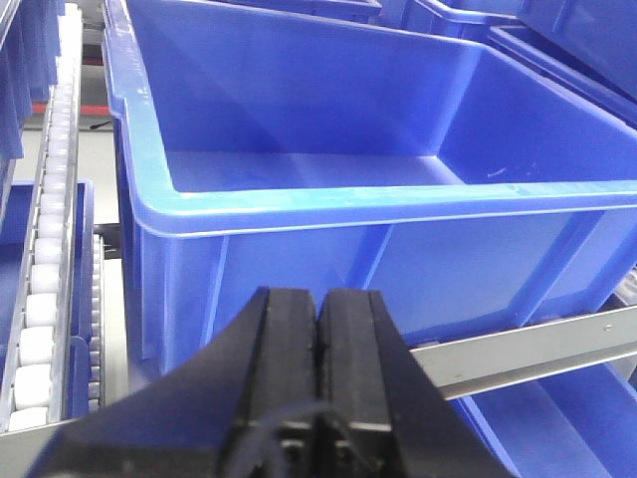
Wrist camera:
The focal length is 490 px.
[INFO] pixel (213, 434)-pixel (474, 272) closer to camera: Pixel (213, 434)
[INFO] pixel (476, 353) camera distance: 454 mm
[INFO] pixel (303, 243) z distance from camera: 270 mm
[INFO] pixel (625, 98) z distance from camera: 558 mm
